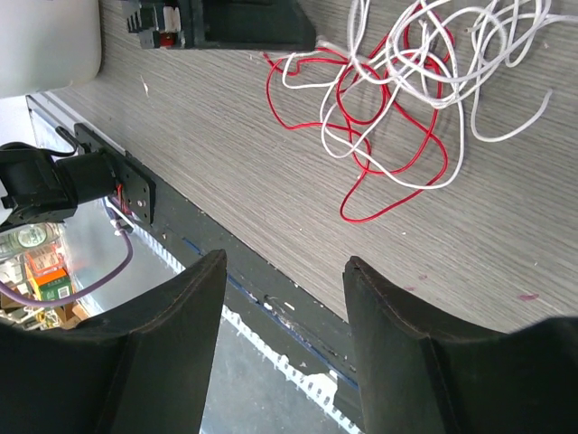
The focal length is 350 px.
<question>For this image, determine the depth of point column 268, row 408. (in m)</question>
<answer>Roughly 0.444 meters from the viewpoint.</answer>
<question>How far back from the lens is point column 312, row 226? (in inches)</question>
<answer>11.6 inches or so.</answer>
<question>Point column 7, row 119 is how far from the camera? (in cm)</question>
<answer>It's about 63.9 centimeters away.</answer>
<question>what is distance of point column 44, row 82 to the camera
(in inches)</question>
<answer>14.7 inches.</answer>
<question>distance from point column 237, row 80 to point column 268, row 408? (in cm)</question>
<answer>I get 38.6 centimeters.</answer>
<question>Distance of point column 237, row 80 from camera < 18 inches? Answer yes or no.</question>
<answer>Yes</answer>
